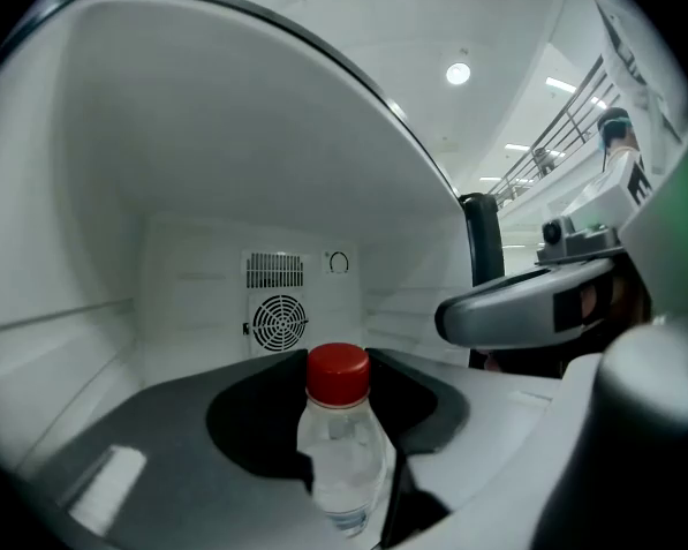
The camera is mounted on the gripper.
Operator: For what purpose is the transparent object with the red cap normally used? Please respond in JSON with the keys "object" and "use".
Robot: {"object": "bottle", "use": "holding liquid"}
Operator: Which has the larger distance to the camera, the round fan grille at pixel (279, 321) or the open fridge at pixel (202, 206)?
Robot: the round fan grille
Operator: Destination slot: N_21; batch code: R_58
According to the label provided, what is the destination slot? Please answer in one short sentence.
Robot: The destination slot is N_21.
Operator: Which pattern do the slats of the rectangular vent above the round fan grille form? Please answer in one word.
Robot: Stripes
Operator: What's the range from the camera to point (252, 225) (m)?
Robot: 0.211 m
Operator: Estimate how far from the lens point (247, 260) is. (in m)
Robot: 0.210 m
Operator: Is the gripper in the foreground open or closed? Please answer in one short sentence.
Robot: The gripper is closed around an object.
